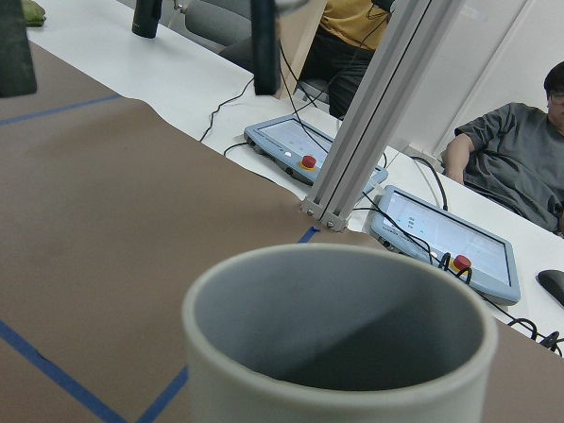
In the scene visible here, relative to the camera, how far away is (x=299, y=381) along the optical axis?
0.479ft

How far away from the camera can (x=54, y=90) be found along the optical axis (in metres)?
0.669

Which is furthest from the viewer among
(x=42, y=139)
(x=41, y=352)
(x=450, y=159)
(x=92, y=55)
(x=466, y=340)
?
(x=450, y=159)

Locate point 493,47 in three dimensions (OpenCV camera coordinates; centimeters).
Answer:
(103.1, -79.9, 211.4)

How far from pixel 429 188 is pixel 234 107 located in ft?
1.779

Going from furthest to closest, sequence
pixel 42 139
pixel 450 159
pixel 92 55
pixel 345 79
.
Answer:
pixel 450 159 → pixel 345 79 → pixel 92 55 → pixel 42 139

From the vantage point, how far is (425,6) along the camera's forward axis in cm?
45.8

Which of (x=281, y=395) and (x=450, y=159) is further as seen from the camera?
(x=450, y=159)

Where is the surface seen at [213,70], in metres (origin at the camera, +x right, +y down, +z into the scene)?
(-0.198, -0.412, 1.273)

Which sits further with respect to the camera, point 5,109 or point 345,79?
point 345,79

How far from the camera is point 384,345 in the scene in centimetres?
13.5

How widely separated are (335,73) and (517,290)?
1.038m

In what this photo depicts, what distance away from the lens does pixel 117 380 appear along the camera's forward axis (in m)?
0.347

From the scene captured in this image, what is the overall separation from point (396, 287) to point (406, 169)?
1.098 metres

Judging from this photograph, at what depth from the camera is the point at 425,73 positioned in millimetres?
492

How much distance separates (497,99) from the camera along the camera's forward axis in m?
2.200

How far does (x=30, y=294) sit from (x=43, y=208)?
120 millimetres

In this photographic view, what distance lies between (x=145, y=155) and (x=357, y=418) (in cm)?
58.3

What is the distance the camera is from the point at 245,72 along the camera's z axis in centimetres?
135.0

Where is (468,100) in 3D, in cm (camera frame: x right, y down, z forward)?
(96.5, -57.6, 225.4)

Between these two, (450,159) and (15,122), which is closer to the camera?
(15,122)

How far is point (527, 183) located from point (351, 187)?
125.8 centimetres

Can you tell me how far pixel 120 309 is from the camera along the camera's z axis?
401 mm
